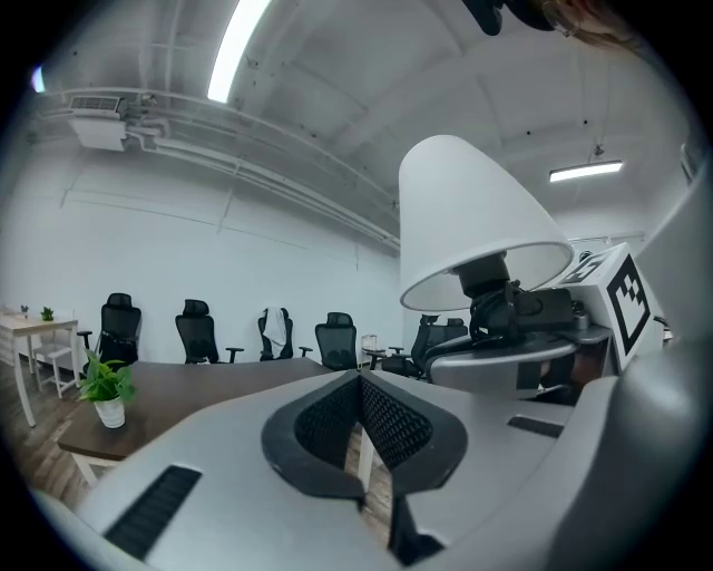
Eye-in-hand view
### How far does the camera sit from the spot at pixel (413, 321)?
3715 mm from the camera.

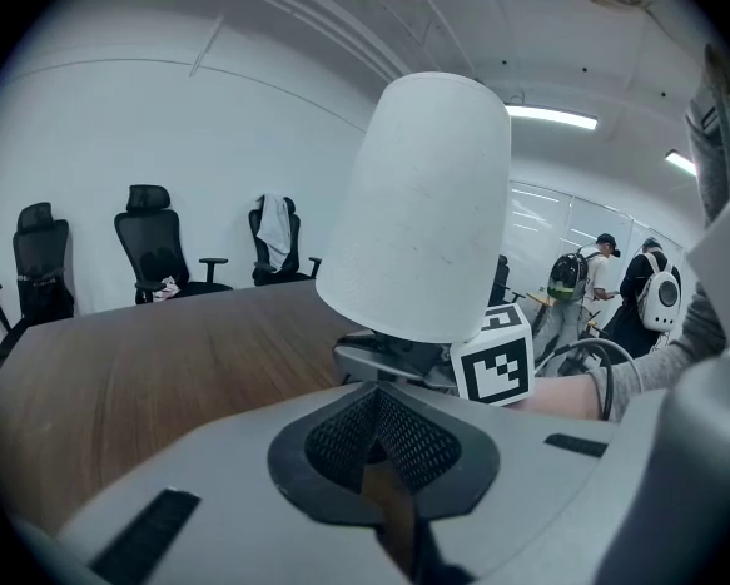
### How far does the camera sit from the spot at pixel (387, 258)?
104 mm from the camera.

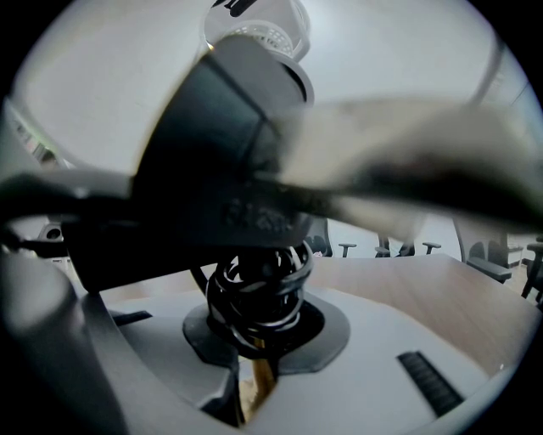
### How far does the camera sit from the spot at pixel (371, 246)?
1281 mm from the camera.

